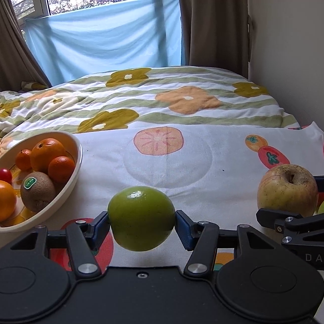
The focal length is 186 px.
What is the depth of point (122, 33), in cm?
115.0
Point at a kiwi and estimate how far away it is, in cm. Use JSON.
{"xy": [38, 190], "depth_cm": 19.4}
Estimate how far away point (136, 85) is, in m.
0.93
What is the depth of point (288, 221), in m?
0.10
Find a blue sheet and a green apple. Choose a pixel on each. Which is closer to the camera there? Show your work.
Blue sheet: at (106, 37), depth ~ 116.5 cm
Green apple: at (141, 218), depth ~ 12.5 cm
Depths: 12.5 < 116.5
Answer: green apple
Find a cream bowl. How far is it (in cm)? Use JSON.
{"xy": [71, 182], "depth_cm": 20.7}
